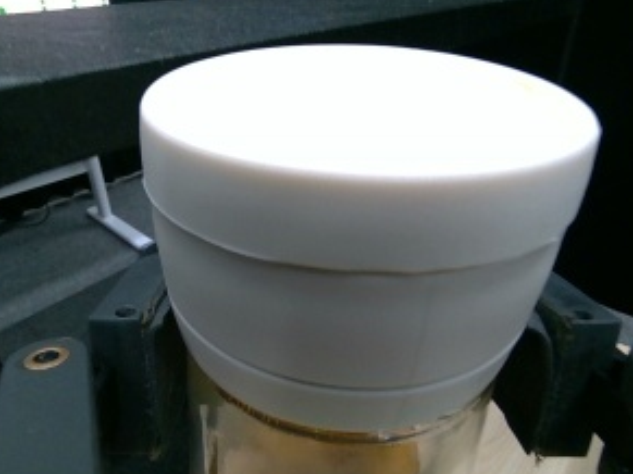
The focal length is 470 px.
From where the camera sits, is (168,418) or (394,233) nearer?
(394,233)

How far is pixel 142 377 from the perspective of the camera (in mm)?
71

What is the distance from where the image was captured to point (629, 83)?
82.7 cm

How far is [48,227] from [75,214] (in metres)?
0.14

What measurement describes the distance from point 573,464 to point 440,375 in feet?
1.31

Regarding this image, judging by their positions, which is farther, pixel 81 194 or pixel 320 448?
pixel 81 194

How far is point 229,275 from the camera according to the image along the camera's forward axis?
5.5 centimetres

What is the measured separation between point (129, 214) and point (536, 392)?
216.7 cm

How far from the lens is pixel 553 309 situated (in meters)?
0.08

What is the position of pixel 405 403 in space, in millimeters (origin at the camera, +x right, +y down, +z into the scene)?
(12, 22, 63)

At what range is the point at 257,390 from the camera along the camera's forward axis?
6.4cm

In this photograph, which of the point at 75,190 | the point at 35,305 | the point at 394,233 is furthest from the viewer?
the point at 75,190

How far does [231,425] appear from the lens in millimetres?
70

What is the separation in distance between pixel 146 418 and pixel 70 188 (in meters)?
2.41

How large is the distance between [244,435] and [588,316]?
0.06 meters

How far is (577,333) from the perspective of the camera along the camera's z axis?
73 mm

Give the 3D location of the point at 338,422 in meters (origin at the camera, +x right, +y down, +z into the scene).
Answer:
(0.003, 0.025, 0.063)

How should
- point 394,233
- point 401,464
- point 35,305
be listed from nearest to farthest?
point 394,233 < point 401,464 < point 35,305

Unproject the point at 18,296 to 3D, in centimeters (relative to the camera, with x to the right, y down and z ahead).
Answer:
(-101.1, 20.3, 153.5)

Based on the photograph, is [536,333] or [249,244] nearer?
[249,244]

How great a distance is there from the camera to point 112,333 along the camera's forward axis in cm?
7.0

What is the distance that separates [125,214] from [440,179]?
2.19 meters

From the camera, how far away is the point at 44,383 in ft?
0.19
